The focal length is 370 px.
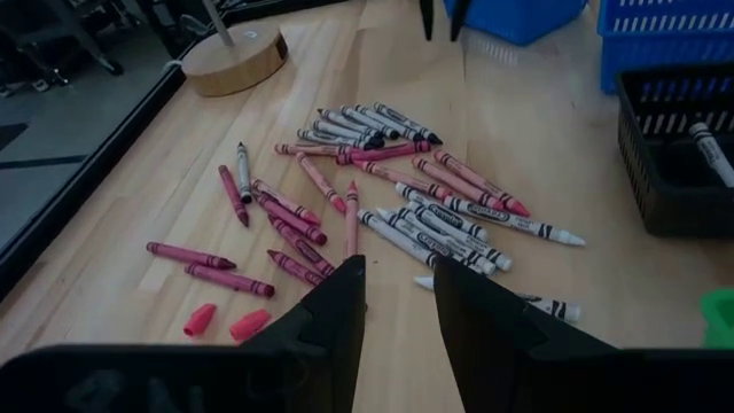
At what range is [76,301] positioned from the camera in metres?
0.291

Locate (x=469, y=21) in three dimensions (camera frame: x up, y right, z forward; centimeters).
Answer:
(22.0, 11.7, 43.2)

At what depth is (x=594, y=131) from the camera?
0.287 meters

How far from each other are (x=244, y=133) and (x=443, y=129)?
0.695 ft

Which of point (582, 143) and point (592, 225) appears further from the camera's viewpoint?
point (582, 143)

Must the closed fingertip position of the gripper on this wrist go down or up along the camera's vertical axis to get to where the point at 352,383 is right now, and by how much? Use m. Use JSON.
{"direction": "down", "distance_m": 0.019}

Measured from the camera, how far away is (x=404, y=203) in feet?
0.925

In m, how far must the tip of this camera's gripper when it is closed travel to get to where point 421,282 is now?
0.127

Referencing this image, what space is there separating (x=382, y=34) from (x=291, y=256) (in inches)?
13.51

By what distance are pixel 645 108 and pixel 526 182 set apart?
9.0 centimetres

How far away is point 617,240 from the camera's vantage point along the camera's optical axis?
0.224 m

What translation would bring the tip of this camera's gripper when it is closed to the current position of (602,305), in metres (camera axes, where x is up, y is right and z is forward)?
(-0.033, 0.117, 0.092)

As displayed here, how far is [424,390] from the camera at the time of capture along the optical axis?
193mm

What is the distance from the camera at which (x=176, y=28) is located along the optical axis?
2.496 m

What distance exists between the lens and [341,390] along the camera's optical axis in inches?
2.56

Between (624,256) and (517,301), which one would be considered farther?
(624,256)

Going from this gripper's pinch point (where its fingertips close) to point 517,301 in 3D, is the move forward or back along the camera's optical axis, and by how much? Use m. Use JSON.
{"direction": "back", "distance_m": 0.034}

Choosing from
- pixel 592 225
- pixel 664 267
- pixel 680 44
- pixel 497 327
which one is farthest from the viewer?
pixel 680 44

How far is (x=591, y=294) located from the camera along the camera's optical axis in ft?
0.679

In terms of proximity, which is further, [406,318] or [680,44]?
[680,44]

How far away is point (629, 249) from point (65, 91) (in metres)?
3.752

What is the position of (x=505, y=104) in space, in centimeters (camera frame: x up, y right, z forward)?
(9.4, 12.1, 33.2)

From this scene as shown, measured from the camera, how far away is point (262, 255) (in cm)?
27.9

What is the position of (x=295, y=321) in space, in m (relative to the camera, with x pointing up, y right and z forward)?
(-0.020, -0.013, 0.066)

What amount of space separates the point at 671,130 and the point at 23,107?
391.1 cm

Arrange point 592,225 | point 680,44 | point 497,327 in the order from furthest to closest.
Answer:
point 680,44 → point 592,225 → point 497,327

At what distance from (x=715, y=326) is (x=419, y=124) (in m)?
0.253
